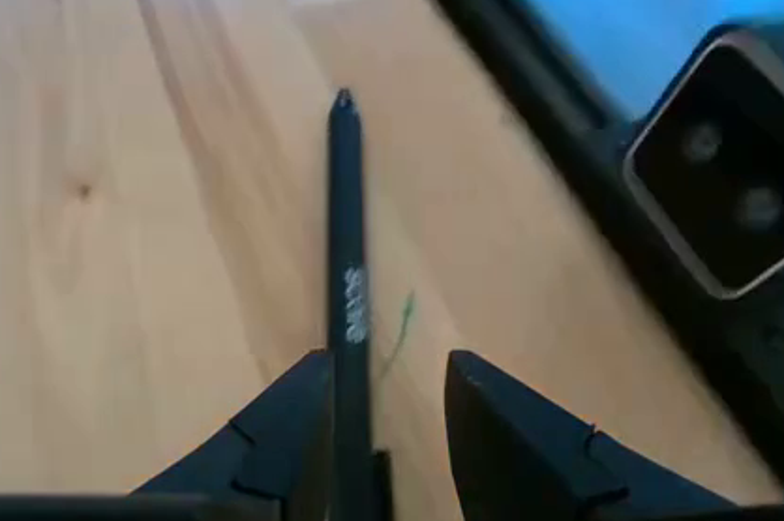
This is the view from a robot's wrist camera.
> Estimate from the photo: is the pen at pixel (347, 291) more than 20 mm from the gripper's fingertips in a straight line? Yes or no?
yes
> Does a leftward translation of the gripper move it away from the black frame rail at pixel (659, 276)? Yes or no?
yes
